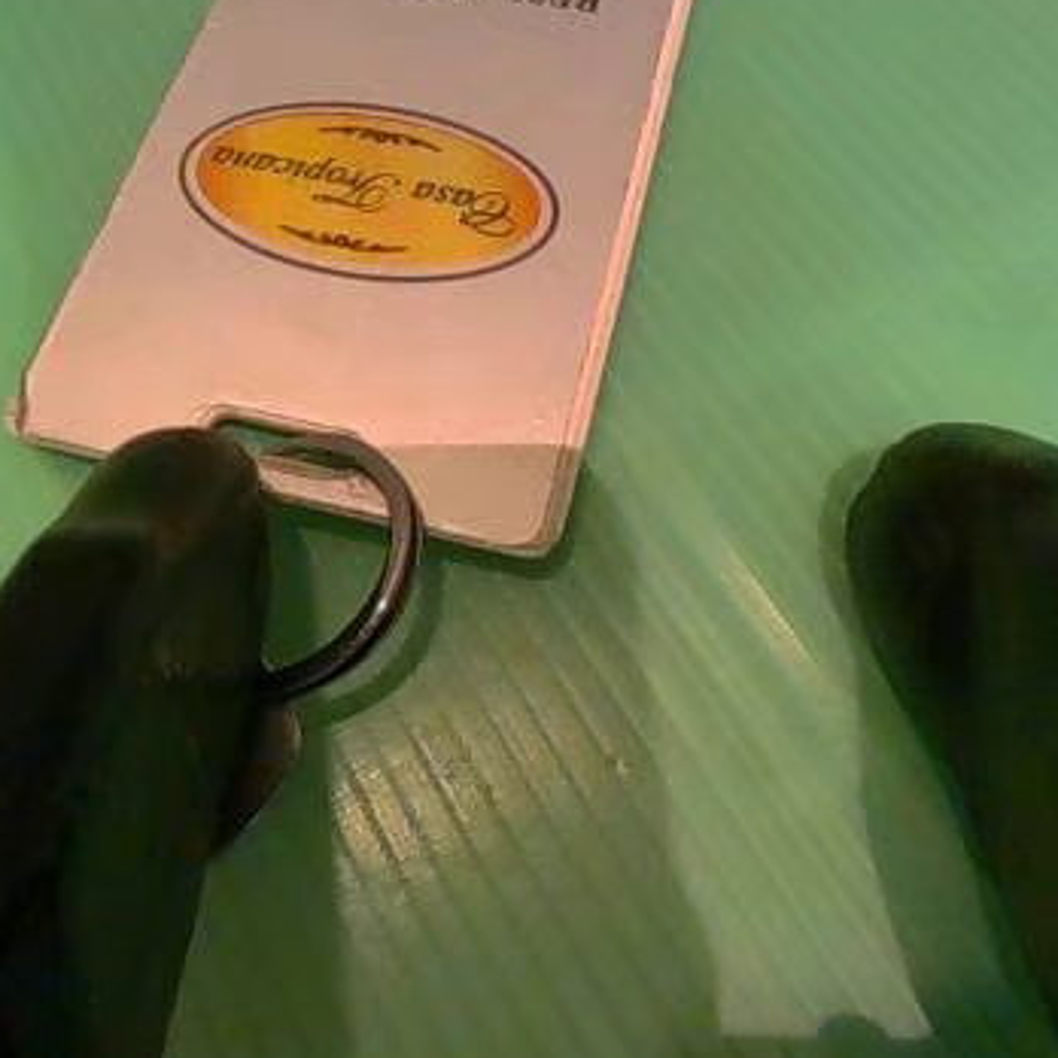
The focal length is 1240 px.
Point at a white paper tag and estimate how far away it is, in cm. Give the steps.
Location: (372, 226)
Edges: (155, 120), (634, 233)
Span in the image = √((634 - 155)² + (233 - 120)²) = 492 px
Actual span ≈ 5.3 cm
Distance = focal length · actual span / span in the image = 1240 · 5.3 / 492 = 13.4 cm
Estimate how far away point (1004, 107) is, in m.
0.128
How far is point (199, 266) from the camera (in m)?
0.122
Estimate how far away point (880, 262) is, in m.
0.120
